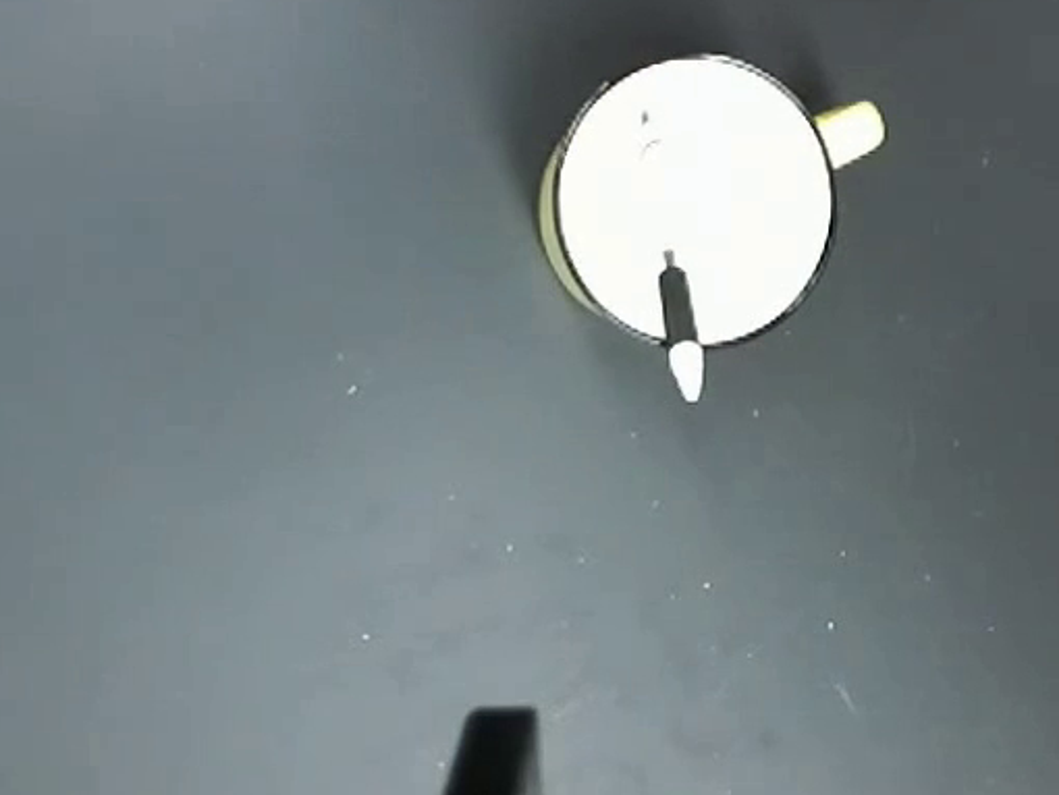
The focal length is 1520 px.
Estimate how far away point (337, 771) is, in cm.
60.2
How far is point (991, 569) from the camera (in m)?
0.644
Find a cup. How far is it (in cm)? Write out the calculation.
Position in the image: (734, 179)
Opposite edges: (592, 310), (795, 96)
Size in the image = √((795 - 592)² + (310 - 96)²) = 295 px
True size ≈ 9.7 cm
Depth = focal length × true size / size in the image = 1520 × 9.7 / 295 = 50.0 cm
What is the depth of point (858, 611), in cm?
63.5
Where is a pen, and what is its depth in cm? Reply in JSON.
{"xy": [677, 312], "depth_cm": 50.0}
